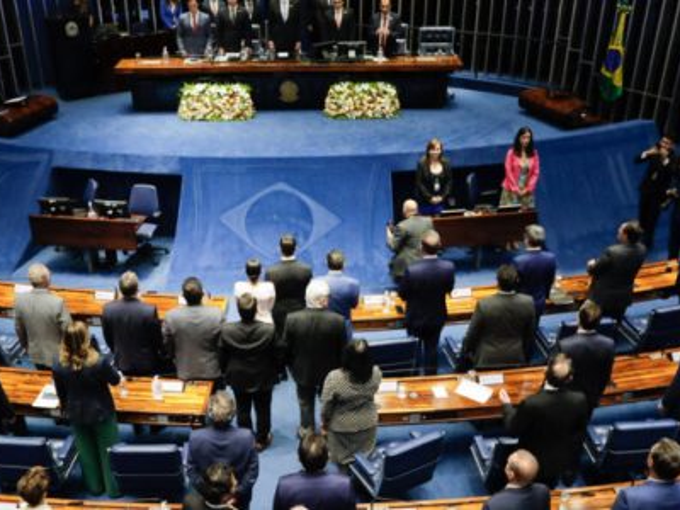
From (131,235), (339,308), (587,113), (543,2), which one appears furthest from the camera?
(543,2)

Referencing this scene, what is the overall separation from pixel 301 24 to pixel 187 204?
5630 millimetres

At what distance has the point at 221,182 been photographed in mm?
10022

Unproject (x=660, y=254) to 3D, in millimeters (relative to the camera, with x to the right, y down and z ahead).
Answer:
(4333, -11, 10412)

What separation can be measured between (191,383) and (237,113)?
24.8 ft

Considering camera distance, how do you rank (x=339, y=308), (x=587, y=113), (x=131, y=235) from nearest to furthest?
(x=339, y=308)
(x=131, y=235)
(x=587, y=113)

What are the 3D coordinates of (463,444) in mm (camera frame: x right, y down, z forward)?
(1087, 1679, 6693)

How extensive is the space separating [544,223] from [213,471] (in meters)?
7.63

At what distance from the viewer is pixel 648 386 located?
6385 millimetres

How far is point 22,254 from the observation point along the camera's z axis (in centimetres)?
983

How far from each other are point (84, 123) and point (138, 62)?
1.48 m

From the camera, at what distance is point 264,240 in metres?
9.70

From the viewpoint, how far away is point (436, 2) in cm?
1671

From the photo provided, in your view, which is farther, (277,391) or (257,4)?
(257,4)

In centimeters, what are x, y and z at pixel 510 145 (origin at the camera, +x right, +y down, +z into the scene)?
(242, -156, 1080)

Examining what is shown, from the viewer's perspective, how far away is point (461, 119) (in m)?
13.4

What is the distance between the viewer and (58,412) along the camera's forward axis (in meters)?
5.62

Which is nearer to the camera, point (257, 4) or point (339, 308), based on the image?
point (339, 308)

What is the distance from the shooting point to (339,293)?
6.57m

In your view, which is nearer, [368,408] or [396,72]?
[368,408]

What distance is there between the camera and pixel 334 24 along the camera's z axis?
13.7m

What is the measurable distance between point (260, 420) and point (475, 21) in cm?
1248

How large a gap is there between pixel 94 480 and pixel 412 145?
774 cm
